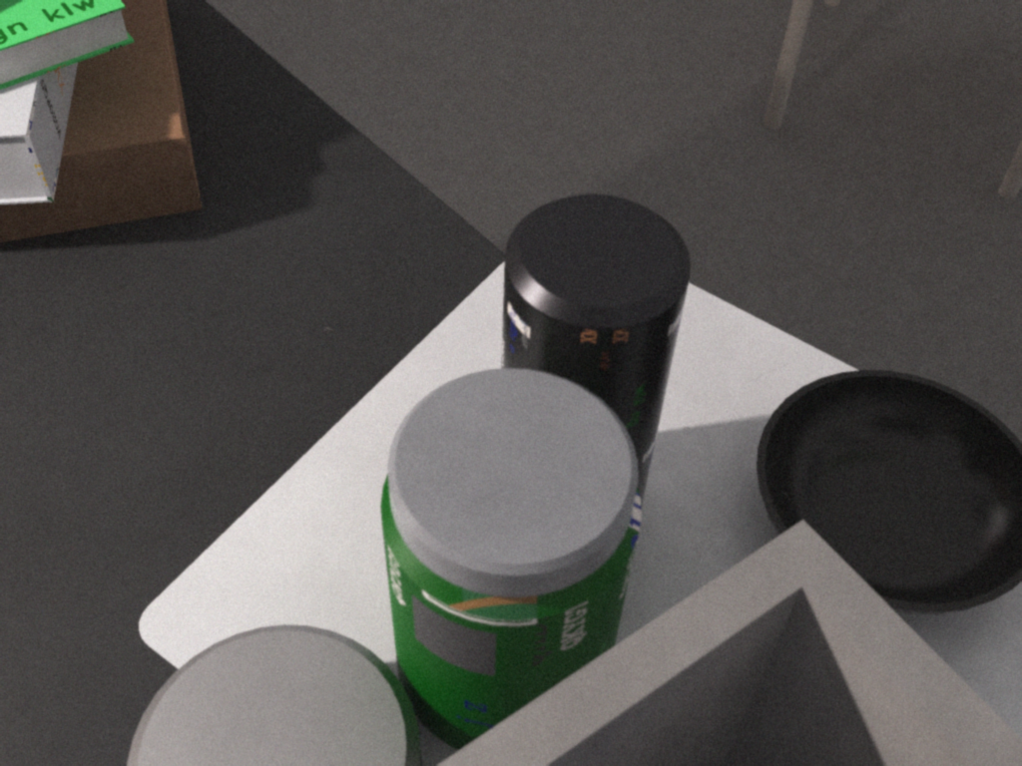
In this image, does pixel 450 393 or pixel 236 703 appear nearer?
pixel 450 393

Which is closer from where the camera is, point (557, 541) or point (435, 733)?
point (557, 541)

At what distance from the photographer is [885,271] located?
174.0 centimetres

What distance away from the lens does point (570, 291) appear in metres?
0.33

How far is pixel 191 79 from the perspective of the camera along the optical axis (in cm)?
59.2

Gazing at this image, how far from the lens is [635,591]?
0.42 metres

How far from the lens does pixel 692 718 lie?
12.22 inches

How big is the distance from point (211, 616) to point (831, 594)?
0.723ft

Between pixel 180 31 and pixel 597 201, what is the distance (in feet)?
1.17

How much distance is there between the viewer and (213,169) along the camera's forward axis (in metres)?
0.55

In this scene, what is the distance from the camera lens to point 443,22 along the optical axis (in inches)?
82.28

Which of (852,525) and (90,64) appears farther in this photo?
(90,64)

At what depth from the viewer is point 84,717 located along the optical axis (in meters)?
0.39

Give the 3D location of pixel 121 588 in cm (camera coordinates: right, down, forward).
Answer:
(-13.6, 7.2, 41.6)

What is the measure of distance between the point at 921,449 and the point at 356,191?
27.0 cm

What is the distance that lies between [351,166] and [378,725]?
11.42 inches

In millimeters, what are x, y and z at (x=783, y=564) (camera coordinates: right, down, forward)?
(67, 44, 291)

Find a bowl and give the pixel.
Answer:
[899,486]
